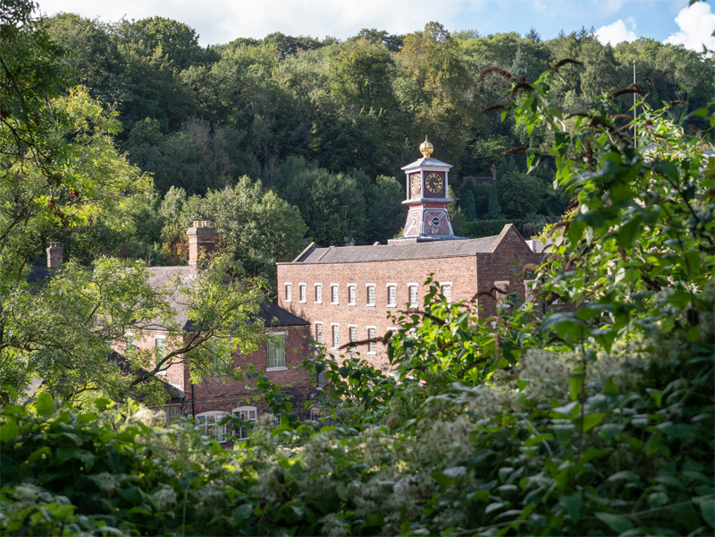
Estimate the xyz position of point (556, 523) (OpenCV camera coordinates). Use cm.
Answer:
(58, 74, 193)

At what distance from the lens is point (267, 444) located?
3.17m

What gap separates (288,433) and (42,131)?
7047 mm

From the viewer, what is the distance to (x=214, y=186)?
5797 centimetres

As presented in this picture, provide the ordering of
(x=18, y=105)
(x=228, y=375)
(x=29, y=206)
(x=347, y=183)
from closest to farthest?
1. (x=18, y=105)
2. (x=29, y=206)
3. (x=228, y=375)
4. (x=347, y=183)

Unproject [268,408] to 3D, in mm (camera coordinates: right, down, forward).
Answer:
(-666, 1048, 4969)

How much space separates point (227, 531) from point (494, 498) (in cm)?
121

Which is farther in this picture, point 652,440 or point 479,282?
point 479,282

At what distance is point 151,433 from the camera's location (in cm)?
303

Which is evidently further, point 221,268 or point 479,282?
point 479,282

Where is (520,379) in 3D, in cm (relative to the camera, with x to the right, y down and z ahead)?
(61, 42, 250)

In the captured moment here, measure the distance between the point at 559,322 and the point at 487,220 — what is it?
71395mm

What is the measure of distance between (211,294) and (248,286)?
2.41m

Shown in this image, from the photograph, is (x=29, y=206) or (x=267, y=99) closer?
(x=29, y=206)

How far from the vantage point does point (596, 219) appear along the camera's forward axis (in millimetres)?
2117

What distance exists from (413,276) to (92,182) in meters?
22.0

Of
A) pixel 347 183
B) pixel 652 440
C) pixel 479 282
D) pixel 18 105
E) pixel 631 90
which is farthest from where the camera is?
pixel 347 183

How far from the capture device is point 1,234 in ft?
53.6

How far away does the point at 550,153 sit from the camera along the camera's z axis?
355 cm

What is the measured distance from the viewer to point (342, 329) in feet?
133

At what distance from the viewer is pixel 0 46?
8703 mm

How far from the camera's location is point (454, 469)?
2.36 metres

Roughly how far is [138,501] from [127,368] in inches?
988
